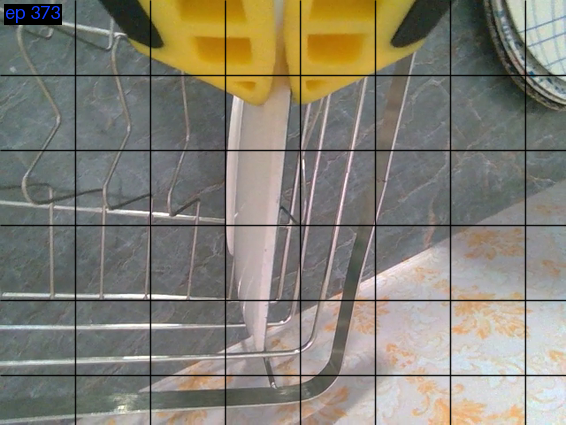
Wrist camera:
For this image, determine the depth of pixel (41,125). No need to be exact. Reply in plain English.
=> Roughly 23 cm.
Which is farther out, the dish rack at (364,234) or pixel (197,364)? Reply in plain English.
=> Pixel (197,364), I'd say.
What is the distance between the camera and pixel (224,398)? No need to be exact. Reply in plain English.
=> About 19 cm.
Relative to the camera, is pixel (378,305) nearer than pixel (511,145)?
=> Yes.
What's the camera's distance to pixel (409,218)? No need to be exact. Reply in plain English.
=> That's 32 cm.
